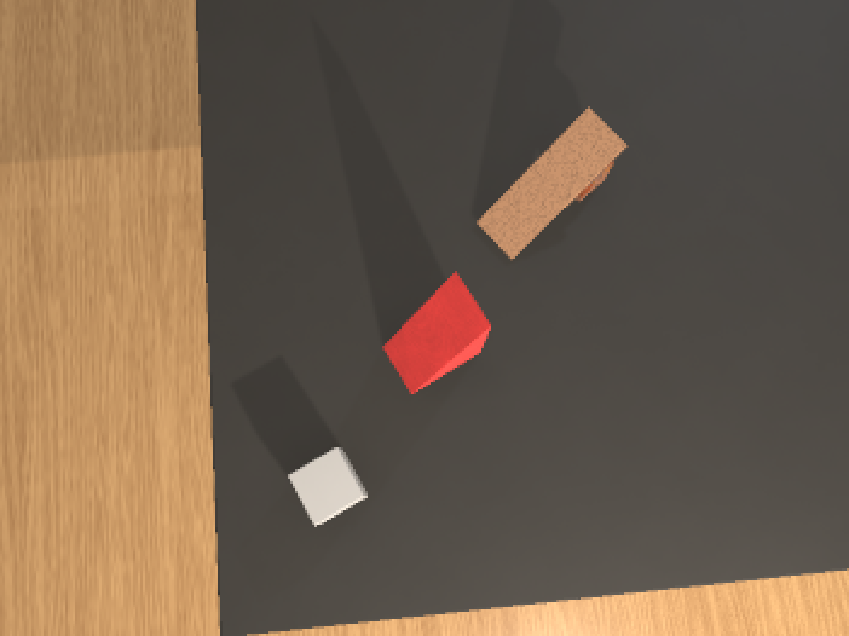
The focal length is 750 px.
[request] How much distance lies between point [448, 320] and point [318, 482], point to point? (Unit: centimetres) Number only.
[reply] 20.9
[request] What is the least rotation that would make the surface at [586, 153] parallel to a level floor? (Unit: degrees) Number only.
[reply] 26
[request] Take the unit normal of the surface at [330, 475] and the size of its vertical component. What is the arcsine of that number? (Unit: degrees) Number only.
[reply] 90
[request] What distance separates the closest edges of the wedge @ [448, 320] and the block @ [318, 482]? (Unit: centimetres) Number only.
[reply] 9.6
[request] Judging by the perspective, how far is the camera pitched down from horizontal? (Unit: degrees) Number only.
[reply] 77
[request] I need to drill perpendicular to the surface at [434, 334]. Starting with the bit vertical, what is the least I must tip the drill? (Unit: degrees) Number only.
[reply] 57
